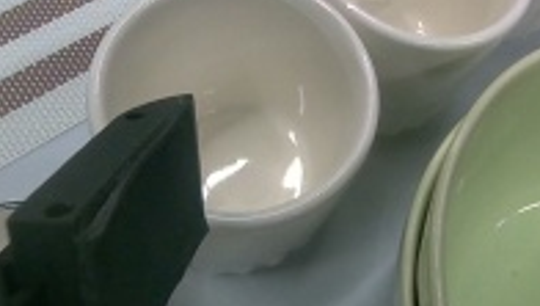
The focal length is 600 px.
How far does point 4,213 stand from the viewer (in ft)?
0.521

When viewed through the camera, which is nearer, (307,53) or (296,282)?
(307,53)

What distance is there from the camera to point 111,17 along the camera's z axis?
212 mm

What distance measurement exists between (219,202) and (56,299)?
4.59 inches

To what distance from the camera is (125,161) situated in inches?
3.21

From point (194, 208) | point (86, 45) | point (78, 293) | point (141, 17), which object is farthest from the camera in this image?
point (86, 45)

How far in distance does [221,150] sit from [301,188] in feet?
0.091

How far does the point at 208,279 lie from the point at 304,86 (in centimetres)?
6.4

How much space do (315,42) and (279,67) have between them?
0.066 ft

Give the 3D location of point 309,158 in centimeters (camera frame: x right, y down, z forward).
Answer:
(1.3, 0.1, 18.9)

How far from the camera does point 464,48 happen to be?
5.59 inches

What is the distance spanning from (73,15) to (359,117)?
12.1 cm

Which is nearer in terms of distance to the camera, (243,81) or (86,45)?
(243,81)

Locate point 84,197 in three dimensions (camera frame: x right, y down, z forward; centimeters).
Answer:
(-2.1, 0.5, 7.5)

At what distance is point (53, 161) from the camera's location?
19.4 cm

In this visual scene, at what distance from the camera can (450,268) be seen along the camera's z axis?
15.6 cm

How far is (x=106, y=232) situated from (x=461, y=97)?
6.63 inches

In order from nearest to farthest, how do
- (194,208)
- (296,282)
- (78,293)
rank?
(78,293) < (194,208) < (296,282)

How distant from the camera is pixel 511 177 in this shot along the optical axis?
0.157 m

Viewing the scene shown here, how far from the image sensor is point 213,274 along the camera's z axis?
183 millimetres

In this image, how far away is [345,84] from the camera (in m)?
0.146

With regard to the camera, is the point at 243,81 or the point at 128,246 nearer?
the point at 128,246

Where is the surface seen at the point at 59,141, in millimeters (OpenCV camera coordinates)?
(-64, -4, 196)
